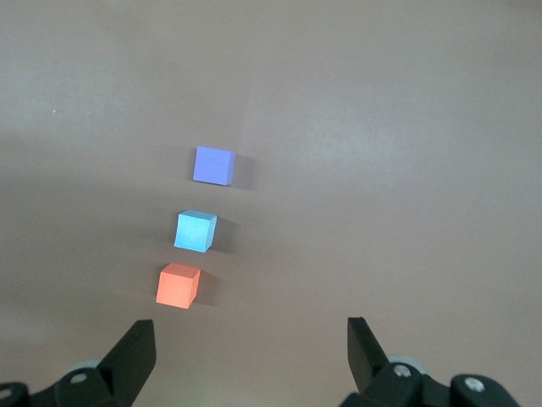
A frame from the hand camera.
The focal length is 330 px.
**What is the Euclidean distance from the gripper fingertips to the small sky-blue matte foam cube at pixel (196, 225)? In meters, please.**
0.444

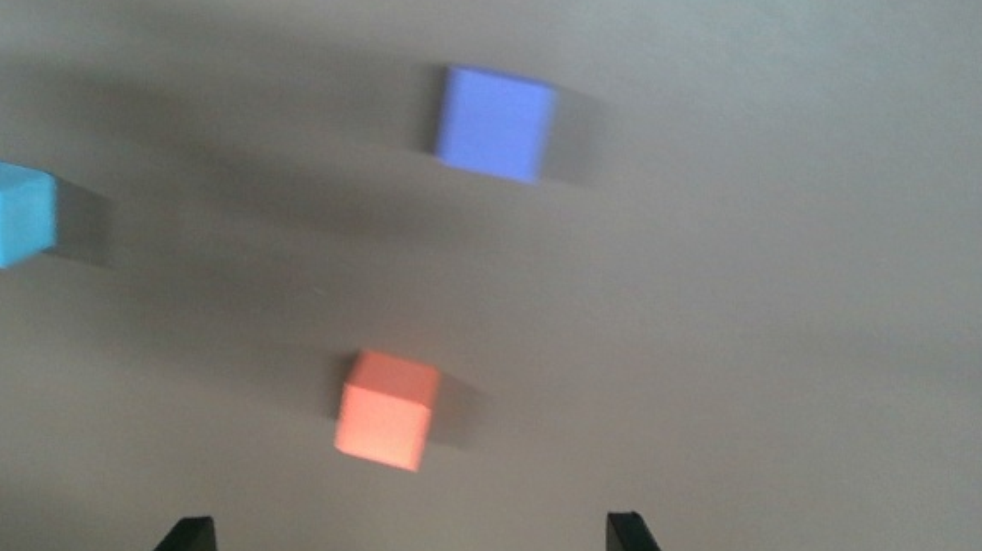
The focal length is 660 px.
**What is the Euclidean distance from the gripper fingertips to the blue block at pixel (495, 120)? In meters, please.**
0.296

